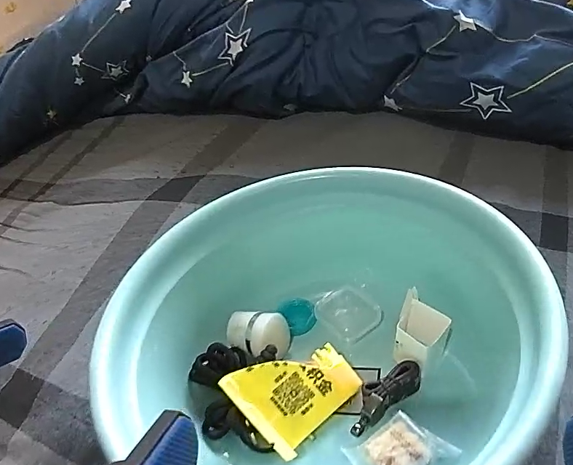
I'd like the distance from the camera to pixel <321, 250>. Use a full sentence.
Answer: Judging by eye, pixel <321, 250> is 13.7 in from the camera.
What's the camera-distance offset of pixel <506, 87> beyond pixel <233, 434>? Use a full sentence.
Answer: Subtracting the depth of pixel <233, 434> from that of pixel <506, 87> gives 5.9 in.
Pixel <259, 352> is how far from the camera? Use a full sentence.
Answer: Relative to the camera, pixel <259, 352> sits at a depth of 12.1 in.
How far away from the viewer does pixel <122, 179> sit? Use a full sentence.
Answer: Pixel <122, 179> has a depth from the camera of 23.7 in.
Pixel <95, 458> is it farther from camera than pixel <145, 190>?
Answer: no
